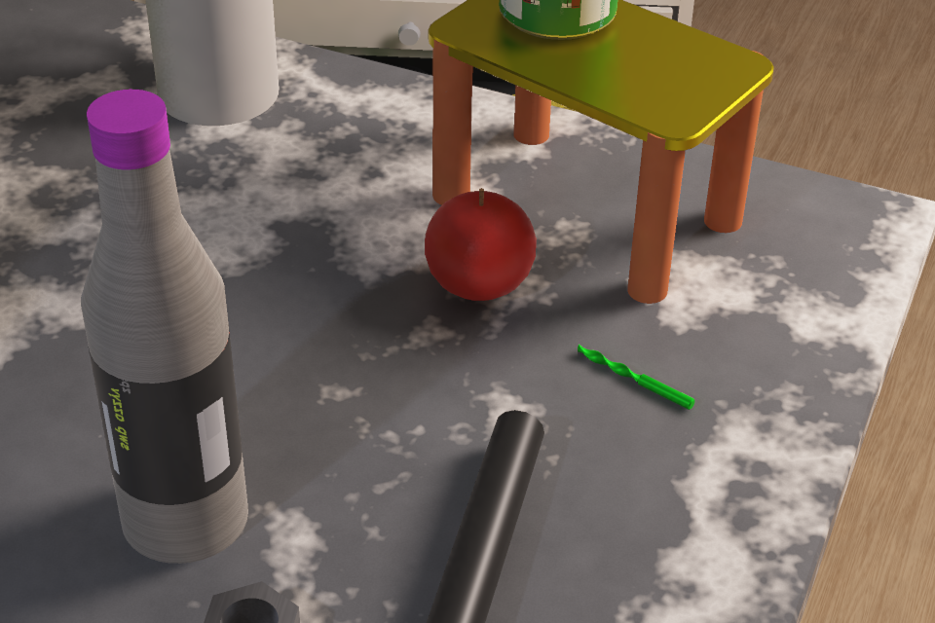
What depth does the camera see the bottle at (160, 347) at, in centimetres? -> 67.5
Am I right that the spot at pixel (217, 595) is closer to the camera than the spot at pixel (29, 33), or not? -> yep
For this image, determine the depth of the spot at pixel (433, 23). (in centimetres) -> 91.3
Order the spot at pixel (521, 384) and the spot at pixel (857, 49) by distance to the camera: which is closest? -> spot at pixel (521, 384)
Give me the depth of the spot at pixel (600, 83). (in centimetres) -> 87.1
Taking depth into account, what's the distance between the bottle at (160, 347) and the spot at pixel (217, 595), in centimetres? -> 12.1
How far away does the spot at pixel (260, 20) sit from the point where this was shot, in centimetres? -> 100.1
